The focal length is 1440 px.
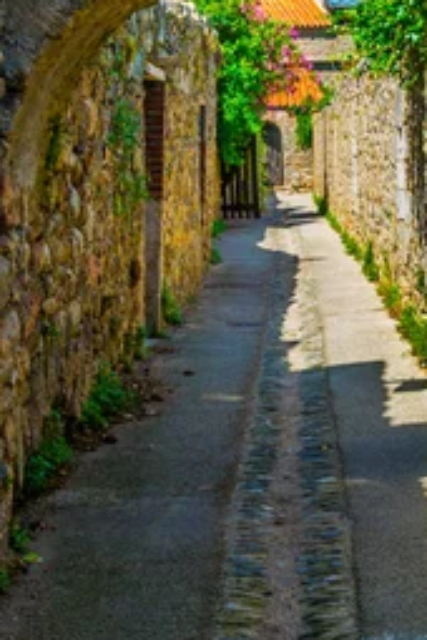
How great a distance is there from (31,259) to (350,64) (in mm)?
12373

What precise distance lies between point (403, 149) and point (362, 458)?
16.6ft

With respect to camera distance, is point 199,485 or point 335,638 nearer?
point 335,638

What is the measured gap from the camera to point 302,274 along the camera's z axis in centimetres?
1577

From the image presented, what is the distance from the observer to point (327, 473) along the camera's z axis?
20.8ft

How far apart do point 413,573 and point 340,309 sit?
7.42m

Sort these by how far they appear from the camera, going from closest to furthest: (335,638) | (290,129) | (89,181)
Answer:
(335,638) → (89,181) → (290,129)

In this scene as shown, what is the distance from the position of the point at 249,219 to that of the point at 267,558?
843 inches

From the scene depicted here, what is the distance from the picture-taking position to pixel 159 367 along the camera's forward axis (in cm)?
933

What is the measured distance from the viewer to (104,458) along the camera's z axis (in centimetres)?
666

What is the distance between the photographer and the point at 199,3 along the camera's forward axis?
2118cm

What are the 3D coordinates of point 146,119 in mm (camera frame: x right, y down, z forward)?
(-522, -1572, 11245)

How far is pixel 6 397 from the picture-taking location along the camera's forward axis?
5.25m

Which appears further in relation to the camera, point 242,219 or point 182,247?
point 242,219

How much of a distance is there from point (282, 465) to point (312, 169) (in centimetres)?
2883

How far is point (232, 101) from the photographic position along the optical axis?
20945mm

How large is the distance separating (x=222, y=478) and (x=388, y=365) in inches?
118

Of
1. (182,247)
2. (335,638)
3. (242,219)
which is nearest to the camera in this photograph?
(335,638)

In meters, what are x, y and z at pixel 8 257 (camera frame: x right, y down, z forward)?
(-0.74, -0.23, 5.28)

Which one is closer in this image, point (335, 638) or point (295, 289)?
point (335, 638)

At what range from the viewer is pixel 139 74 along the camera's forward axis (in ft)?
31.6

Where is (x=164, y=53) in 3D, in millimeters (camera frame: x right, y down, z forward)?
(-397, -2141, 11522)

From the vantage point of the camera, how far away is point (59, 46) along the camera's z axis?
17.9 feet
